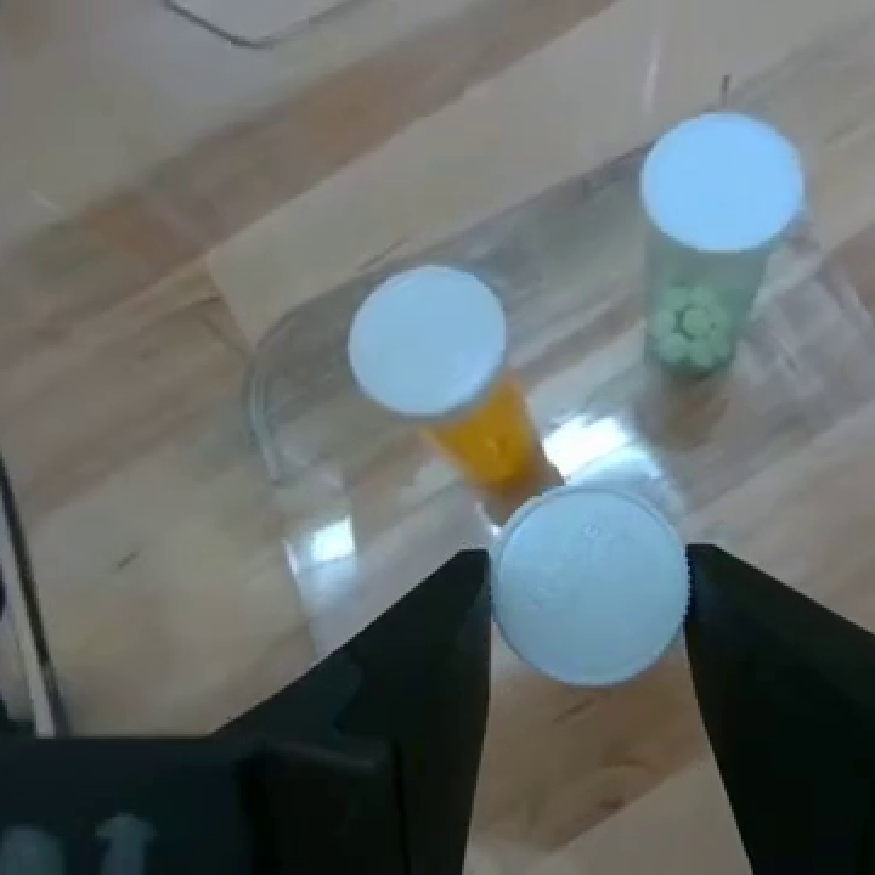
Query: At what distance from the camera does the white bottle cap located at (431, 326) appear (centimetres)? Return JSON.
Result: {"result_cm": 13.2}
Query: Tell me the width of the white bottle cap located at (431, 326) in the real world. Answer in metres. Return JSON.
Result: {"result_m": 0.027}
